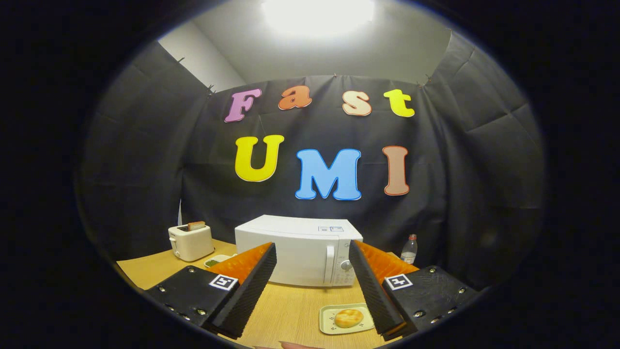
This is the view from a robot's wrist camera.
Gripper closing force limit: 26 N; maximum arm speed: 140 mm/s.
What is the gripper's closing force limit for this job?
The gripper's closing force limit is 26 N.
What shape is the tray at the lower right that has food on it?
Rectangular with rounded corners
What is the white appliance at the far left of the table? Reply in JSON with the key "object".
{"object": "toaster"}
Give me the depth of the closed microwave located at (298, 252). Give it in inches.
Along the camera's viewing axis, the closed microwave located at (298, 252) is 16.6 inches out.
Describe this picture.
A two-fingered gripper points toward a wooden table with several kitchen items, in front of a black curtain decorated with colourful letters.
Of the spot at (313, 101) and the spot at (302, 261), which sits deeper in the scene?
Given the spot at (313, 101) and the spot at (302, 261), the farther one from the lens is the spot at (313, 101).
